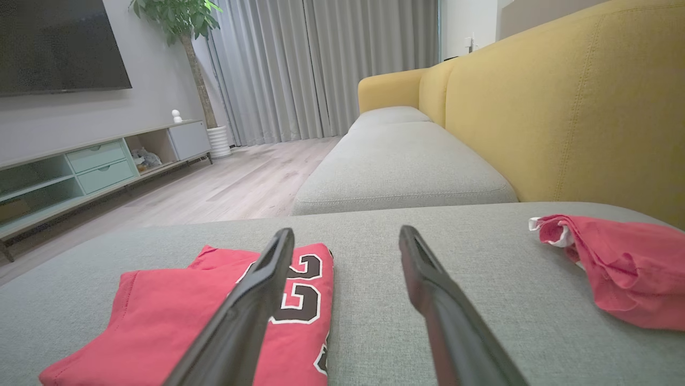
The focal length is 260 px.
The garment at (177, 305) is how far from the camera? Roughly 233 millimeters from the viewpoint.
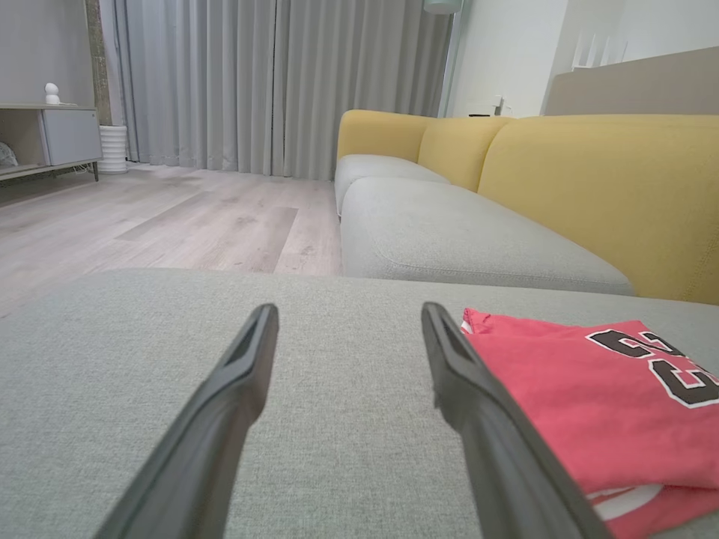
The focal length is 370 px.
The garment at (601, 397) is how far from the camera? Roughly 242 millimeters from the viewpoint.
